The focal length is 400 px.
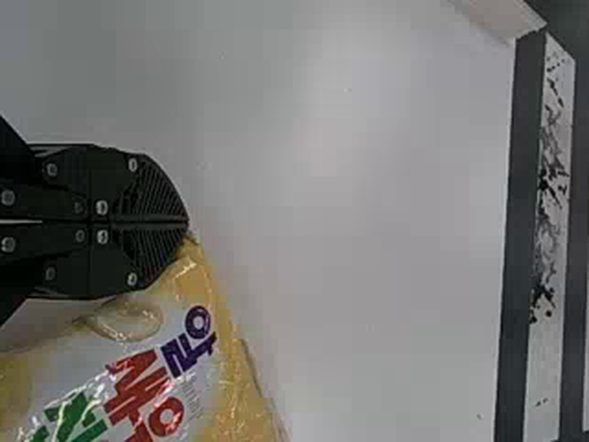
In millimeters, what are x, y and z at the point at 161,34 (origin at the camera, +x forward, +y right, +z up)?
(246, -82, 115)

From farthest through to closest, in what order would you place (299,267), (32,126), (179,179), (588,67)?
1. (588,67)
2. (299,267)
3. (179,179)
4. (32,126)

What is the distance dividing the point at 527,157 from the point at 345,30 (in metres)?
2.094

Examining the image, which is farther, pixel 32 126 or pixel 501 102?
pixel 501 102

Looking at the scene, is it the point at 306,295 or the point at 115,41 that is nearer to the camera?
the point at 115,41

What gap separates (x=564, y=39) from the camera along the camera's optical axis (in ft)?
7.780

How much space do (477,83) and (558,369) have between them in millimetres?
2377

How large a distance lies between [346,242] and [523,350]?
6.829 ft

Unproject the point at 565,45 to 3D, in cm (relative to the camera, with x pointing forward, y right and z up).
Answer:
(238.0, 166.7, 108.1)

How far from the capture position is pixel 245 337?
0.274 metres

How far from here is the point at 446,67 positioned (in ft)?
1.353

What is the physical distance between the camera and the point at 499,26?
46.3cm

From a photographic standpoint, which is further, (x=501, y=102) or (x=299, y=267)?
(x=501, y=102)

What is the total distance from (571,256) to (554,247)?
218 mm

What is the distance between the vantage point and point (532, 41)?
2.130 m

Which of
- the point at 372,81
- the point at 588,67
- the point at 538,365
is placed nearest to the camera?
the point at 372,81

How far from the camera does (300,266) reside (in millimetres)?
301

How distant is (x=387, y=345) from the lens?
34.8 centimetres

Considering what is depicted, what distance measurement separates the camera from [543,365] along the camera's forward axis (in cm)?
208.9

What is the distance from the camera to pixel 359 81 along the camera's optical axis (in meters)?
0.342

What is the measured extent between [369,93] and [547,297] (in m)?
2.279

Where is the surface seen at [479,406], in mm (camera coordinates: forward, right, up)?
(422, 199, -199)

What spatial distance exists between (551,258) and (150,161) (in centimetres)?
249.0
